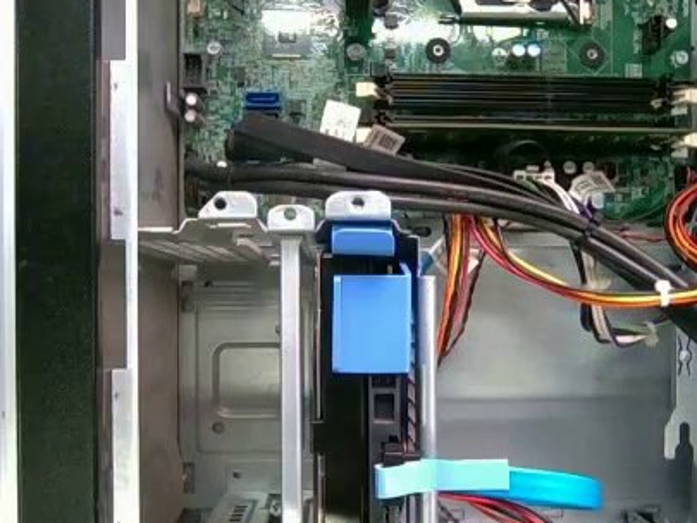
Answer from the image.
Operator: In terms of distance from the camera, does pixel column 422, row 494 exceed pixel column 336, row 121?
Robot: no
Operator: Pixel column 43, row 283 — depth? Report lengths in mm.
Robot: 163mm
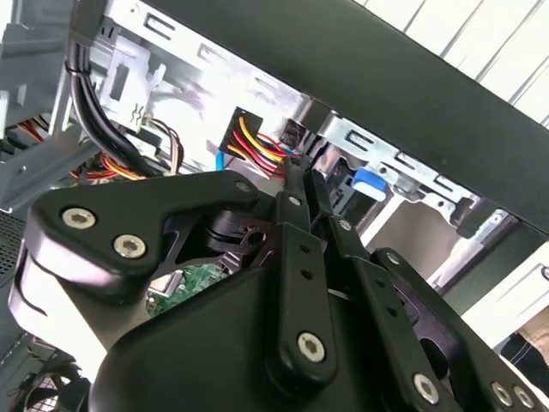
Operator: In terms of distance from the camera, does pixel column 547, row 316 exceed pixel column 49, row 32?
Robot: yes
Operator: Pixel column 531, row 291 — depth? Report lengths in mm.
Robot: 391mm
